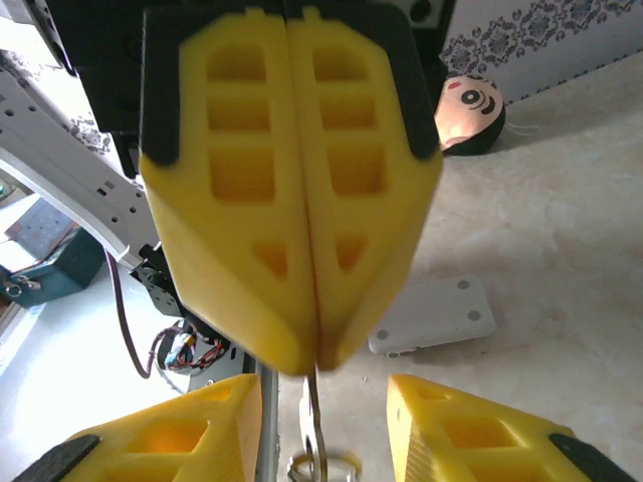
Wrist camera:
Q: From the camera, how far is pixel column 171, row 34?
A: 7.2 centimetres
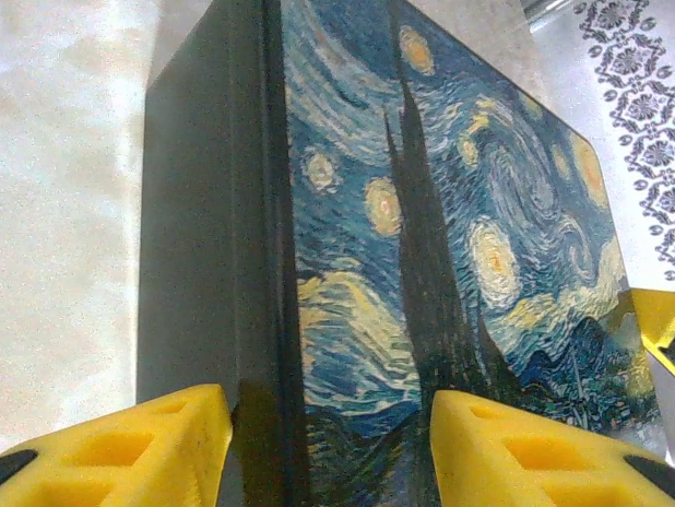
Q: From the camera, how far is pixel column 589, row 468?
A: 6.3 centimetres
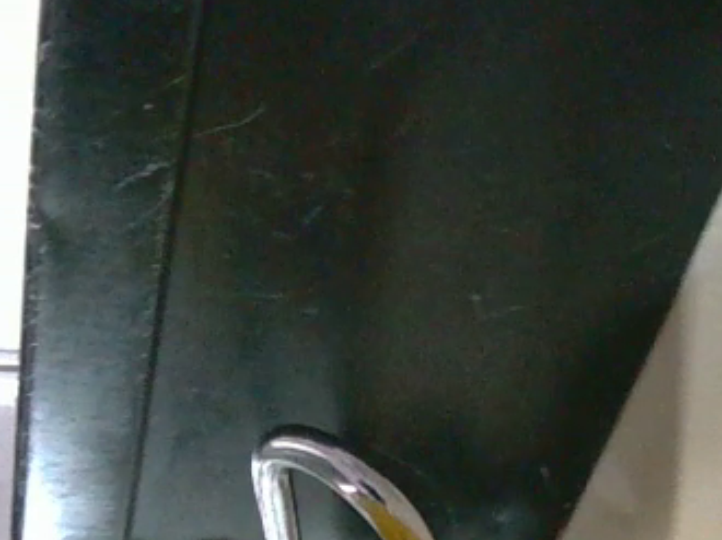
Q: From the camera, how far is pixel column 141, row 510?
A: 11.7 centimetres
